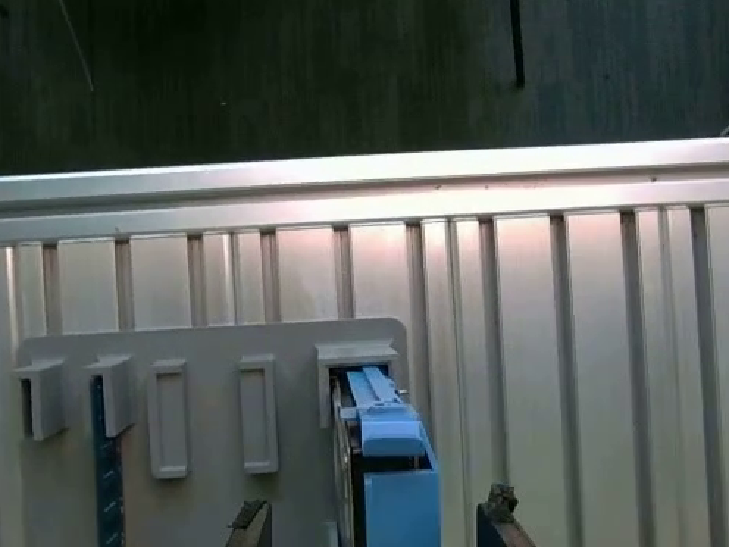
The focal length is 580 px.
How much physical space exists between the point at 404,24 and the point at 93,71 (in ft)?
2.041

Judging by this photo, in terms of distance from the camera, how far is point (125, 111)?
1.116 meters

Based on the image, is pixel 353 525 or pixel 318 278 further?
pixel 318 278

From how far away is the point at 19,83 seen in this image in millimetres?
1106

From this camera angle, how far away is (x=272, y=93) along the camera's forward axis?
1134mm

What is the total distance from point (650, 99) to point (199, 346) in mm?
1175

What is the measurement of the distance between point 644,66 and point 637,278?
1.046m

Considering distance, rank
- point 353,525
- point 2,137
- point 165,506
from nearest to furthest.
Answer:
1. point 353,525
2. point 165,506
3. point 2,137

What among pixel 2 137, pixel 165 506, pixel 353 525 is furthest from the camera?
pixel 2 137

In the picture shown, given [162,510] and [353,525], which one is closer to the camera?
[353,525]

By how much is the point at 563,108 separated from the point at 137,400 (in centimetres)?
109.3

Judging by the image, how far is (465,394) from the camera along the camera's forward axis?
1.050ft

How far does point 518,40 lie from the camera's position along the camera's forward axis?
1121 mm

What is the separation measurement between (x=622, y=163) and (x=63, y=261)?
0.310 metres

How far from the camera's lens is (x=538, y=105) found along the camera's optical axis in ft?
3.844

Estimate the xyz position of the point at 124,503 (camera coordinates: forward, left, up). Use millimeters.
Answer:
(300, 127, -122)

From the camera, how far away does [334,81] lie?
1143 millimetres

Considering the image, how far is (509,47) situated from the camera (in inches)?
46.03

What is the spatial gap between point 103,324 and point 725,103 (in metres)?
1.307

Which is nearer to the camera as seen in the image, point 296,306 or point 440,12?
point 296,306

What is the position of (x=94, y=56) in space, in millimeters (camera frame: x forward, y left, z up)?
(1115, 531, 427)

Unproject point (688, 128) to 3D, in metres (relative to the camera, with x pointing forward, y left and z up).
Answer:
(1.196, -0.655, 0.293)

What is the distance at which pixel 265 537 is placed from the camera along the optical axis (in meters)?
0.126
